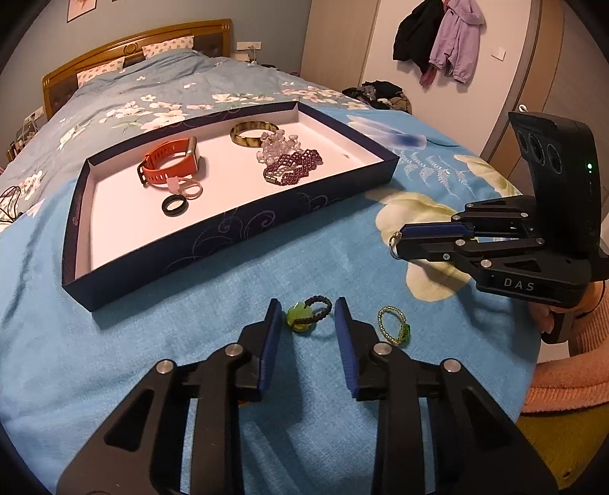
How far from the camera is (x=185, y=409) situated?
0.197 feet

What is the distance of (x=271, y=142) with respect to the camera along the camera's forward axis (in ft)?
0.799

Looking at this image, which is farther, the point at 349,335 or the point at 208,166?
the point at 208,166

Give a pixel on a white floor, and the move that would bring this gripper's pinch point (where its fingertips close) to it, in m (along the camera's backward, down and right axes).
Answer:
[238, 178], offset (-0.074, -0.097, -0.064)

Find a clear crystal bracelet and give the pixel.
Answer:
(277, 146)

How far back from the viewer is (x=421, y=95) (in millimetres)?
1295

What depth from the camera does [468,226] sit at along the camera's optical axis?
146 millimetres

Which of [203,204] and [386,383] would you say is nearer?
[386,383]

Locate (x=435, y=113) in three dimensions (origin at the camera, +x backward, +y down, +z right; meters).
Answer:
(-1.284, -0.933, 0.908)

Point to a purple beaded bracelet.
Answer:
(293,167)

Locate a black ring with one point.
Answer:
(174, 205)

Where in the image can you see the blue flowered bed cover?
(188,357)

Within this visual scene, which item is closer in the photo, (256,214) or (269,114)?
(256,214)

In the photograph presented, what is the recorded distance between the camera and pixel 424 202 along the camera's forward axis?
0.223 metres

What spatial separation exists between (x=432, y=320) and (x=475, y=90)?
5.404 ft

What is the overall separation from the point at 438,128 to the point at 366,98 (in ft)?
1.839

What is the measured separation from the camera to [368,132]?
1.078 feet

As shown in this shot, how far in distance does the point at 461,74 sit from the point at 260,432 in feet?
5.664

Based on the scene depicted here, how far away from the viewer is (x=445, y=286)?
0.158 meters

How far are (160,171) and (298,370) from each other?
0.625 feet

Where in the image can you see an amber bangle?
(252, 133)

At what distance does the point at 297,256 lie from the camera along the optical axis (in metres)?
0.158

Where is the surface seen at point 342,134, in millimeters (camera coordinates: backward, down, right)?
(-265, -137, 43)
